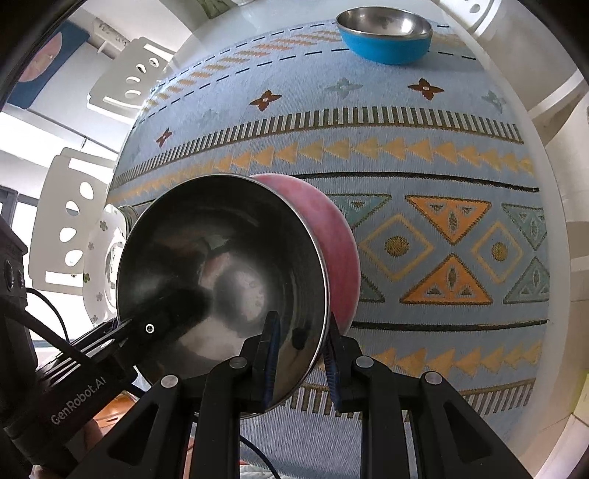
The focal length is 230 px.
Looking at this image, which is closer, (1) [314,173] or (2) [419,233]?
(2) [419,233]

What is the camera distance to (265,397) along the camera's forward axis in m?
0.064

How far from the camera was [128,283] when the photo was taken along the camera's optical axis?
109mm

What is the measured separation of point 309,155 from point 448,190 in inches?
5.27

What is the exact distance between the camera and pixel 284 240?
11.7 centimetres

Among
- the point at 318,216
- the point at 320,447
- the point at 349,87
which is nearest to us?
the point at 318,216

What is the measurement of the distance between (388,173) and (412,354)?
153mm

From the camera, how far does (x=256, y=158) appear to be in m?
0.222

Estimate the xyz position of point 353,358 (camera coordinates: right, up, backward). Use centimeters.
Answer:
(2.1, -3.6, -7.9)

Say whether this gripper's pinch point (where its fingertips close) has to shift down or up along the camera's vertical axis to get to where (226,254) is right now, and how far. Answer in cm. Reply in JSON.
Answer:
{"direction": "up", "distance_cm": 4.1}

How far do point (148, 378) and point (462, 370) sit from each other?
0.737ft

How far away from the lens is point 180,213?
11.7cm

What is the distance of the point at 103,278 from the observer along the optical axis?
26.7 cm

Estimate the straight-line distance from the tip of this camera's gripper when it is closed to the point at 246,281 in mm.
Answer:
43

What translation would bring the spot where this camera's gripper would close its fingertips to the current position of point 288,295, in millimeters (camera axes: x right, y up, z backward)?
(-6, 17, -3)

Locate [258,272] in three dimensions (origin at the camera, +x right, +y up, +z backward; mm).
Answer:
(-24, -7, -141)

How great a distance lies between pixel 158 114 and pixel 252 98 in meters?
0.256

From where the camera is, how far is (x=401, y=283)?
16.4 centimetres

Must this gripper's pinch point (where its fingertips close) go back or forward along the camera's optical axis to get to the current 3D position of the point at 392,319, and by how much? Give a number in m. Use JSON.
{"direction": "forward", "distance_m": 0.033}

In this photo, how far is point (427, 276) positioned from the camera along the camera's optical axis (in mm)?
157

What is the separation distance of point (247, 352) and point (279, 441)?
170 mm

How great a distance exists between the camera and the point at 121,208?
233 millimetres

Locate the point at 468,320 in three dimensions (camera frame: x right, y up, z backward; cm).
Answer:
(13.8, -4.7, -14.0)

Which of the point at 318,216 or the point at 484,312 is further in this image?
the point at 484,312

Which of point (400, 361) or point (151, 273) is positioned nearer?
point (151, 273)

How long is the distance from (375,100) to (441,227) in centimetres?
15.1

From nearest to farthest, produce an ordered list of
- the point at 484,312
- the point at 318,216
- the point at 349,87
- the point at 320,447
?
the point at 318,216, the point at 484,312, the point at 320,447, the point at 349,87
